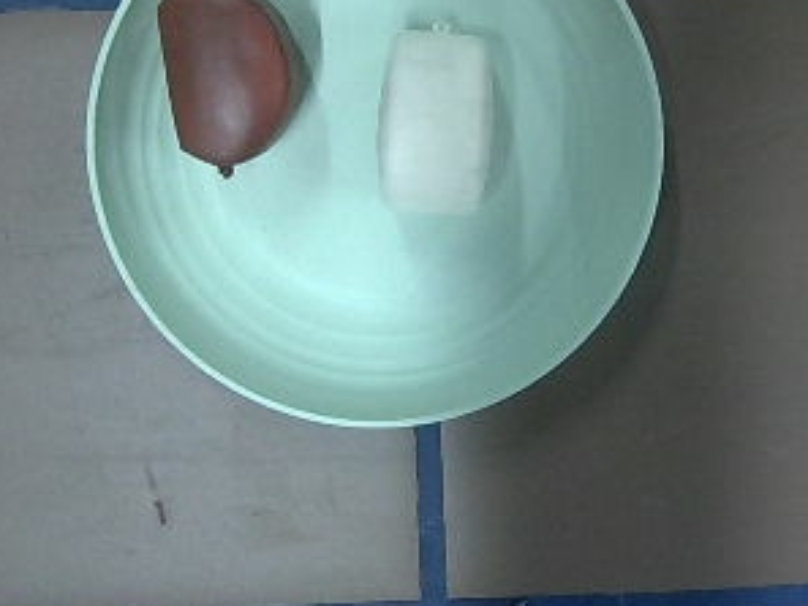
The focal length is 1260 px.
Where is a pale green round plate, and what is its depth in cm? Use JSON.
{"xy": [338, 311], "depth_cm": 46.6}
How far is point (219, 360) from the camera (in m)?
0.452
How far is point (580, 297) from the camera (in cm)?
45.6
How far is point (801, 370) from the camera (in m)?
0.477
